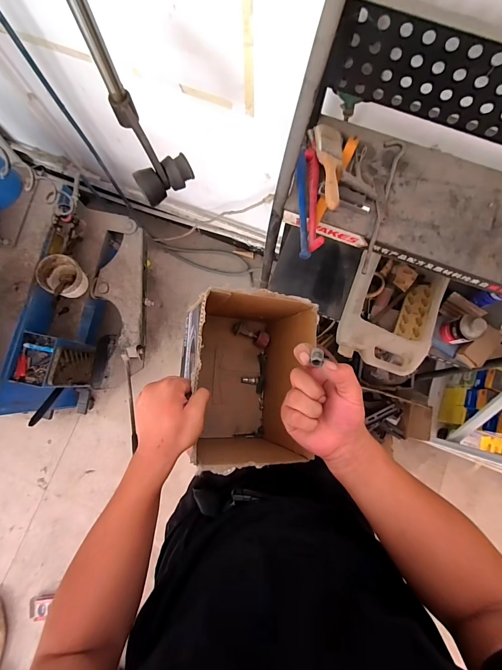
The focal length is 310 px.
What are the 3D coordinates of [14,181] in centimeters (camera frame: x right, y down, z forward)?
(-69.7, -45.3, 92.9)

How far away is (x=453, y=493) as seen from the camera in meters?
1.314

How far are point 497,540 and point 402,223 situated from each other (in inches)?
60.51

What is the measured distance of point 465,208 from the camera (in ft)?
1.887

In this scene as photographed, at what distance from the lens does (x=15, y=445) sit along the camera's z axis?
1.315 meters

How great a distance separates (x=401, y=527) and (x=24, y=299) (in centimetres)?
107.1

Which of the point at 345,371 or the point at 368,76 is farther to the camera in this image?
the point at 368,76

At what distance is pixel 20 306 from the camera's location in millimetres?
920

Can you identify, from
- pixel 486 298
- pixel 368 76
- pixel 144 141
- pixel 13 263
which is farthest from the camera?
pixel 13 263

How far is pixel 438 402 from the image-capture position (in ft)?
3.961

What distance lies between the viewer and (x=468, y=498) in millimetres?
1314

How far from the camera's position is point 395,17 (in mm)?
413

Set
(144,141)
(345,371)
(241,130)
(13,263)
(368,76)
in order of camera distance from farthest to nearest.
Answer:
(241,130) > (13,263) > (144,141) > (368,76) > (345,371)

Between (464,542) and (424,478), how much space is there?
1153 mm

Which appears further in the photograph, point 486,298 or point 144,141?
point 486,298

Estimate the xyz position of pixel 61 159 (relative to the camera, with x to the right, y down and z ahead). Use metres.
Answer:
(-0.755, -0.697, 1.254)

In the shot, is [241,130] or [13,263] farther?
[241,130]

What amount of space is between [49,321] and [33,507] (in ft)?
2.593

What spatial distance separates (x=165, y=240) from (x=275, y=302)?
108.4cm

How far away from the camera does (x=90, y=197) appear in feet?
4.702

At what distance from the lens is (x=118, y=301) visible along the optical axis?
109.5cm

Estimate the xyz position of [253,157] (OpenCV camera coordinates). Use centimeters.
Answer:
(0.9, -61.5, 109.6)

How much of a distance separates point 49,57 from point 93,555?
111.5 cm
